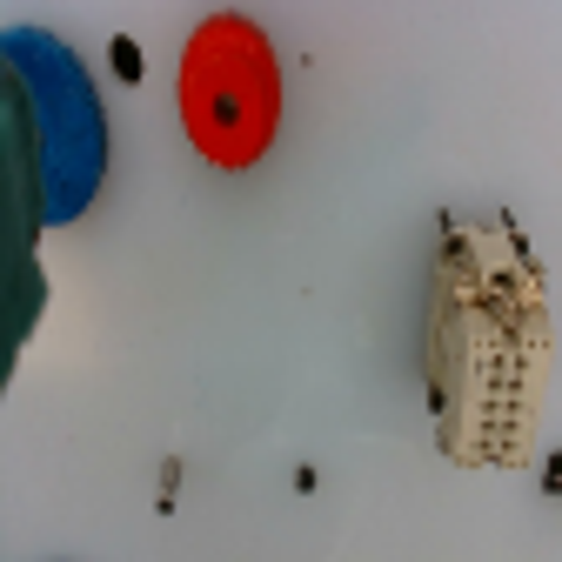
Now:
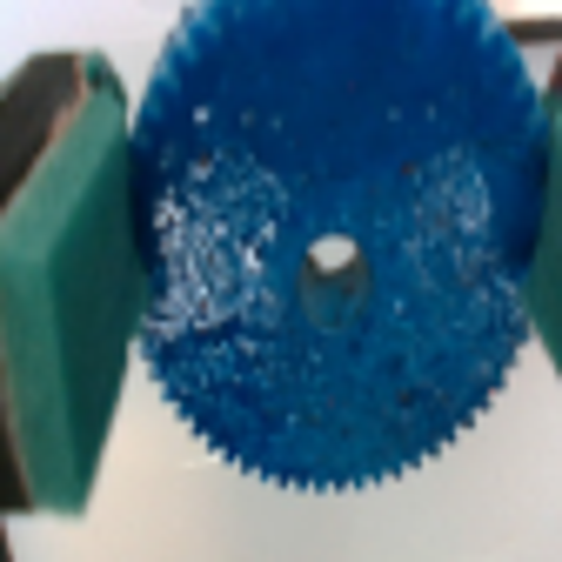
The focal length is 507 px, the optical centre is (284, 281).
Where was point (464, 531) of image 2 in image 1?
out of view
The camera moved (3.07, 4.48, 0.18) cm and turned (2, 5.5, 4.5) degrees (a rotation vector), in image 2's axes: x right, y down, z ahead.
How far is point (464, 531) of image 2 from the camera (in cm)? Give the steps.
In image 1: out of view, so can't triangulate
Depth ~ 40.8 cm
